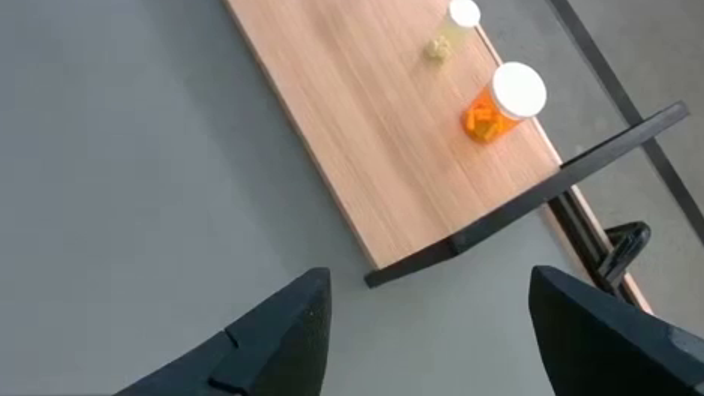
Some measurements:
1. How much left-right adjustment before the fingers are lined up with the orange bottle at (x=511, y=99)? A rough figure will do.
The left-right offset of the orange bottle at (x=511, y=99) with respect to the end effector is 3 inches to the right.
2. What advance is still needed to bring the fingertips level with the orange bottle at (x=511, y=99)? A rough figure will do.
Moving straight along its axis, the tool tip reaches the level of the orange bottle at (x=511, y=99) after 11 inches.
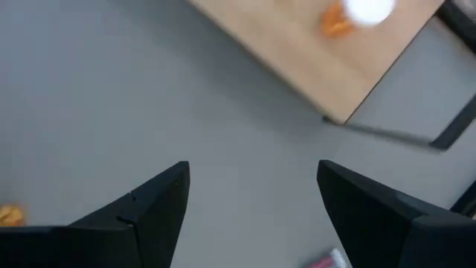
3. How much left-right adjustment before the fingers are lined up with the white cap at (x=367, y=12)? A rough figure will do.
The left-right offset of the white cap at (x=367, y=12) with respect to the end effector is 4 inches to the right.
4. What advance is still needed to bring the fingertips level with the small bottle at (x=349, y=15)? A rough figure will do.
Moving straight along its axis, the tool tip reaches the level of the small bottle at (x=349, y=15) after 5 inches.
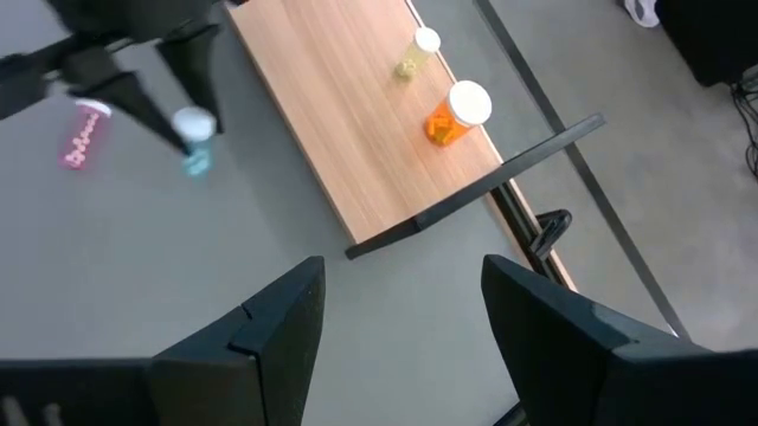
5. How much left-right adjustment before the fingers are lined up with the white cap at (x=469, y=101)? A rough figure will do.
The left-right offset of the white cap at (x=469, y=101) with respect to the end effector is 3 inches to the right.
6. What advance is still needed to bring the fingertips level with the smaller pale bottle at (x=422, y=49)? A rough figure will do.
Moving straight along its axis, the tool tip reaches the level of the smaller pale bottle at (x=422, y=49) after 12 inches.
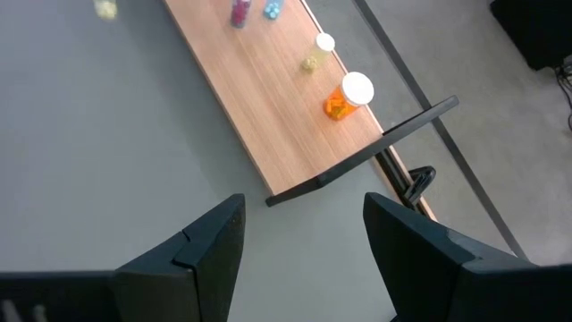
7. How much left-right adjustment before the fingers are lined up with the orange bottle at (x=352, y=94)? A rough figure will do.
The left-right offset of the orange bottle at (x=352, y=94) with respect to the end effector is 3 inches to the right.
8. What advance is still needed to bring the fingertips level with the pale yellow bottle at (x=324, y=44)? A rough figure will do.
Moving straight along its axis, the tool tip reaches the level of the pale yellow bottle at (x=324, y=44) after 12 inches.
